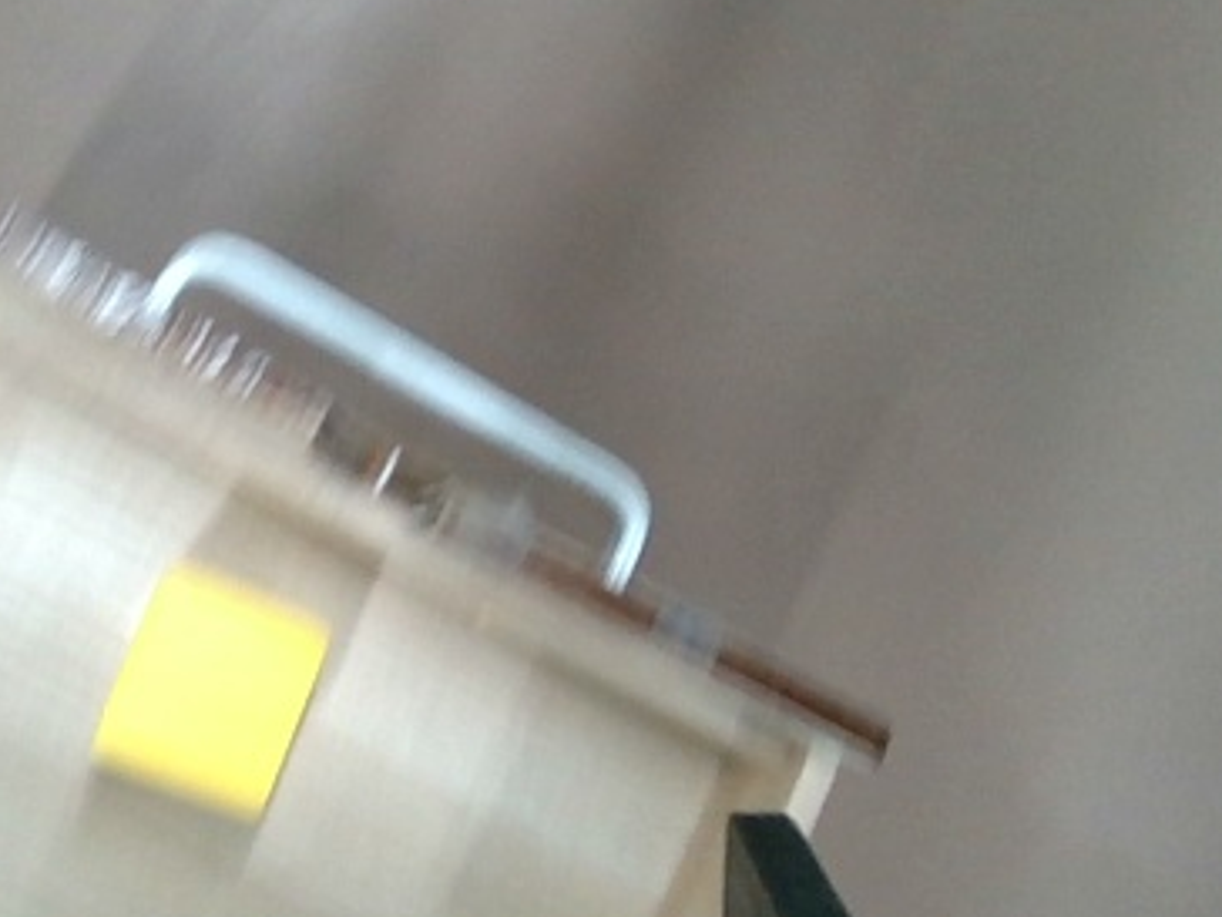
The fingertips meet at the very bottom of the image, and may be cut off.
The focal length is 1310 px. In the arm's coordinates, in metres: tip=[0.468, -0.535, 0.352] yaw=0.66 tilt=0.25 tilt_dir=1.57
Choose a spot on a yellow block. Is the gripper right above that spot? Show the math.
Yellow block: pixel (209, 693)
Where the gripper would land: (278, 691)
Offset right in the image ≈ -0.019 m
Offset up in the image ≈ 0.000 m
Image right, in the arm's axes = (cos(yaw), sin(yaw)) = (cos(0.66), sin(0.66)) = (0.790, 0.613)
Image up, in the arm's axes = (-sin(yaw), cos(yaw)) = (-0.613, 0.790)
Move = offset right × image right + offset up × image up = -0.019 × (0.790, 0.613) + 0.000 × (-0.613, 0.790) = (-0.015, -0.012) m
New position = tip + move = (0.468, -0.535) + (-0.015, -0.012) = (0.453, -0.547) m
Length of the move = √((-0.015)² + (-0.012)²) = 0.019 m
Lined up (within 0.02 m)? 0.019 < 0.02, so yes
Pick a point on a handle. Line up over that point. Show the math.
Handle: pixel (414, 377)
Where the gripper would land: (278, 691)
Offset right in the image ≈ 0.062 m
Offset up in the image ≈ 0.106 m
Image right, in the arm's axes = (cos(yaw), sin(yaw)) = (cos(0.66), sin(0.66)) = (0.790, 0.613)
Image up, in the arm's axes = (-sin(yaw), cos(yaw)) = (-0.613, 0.790)
Move = offset right × image right + offset up × image up = 0.062 × (0.790, 0.613) + 0.106 × (-0.613, 0.790) = (-0.016, 0.122) m
New position = tip + move = (0.468, -0.535) + (-0.016, 0.122) = (0.452, -0.413) m
Length of the move = √((-0.016)² + 0.122²) = 0.123 m
Lined up to begin with (within 0.02 m)? 0.123 ≥ 0.02, so no
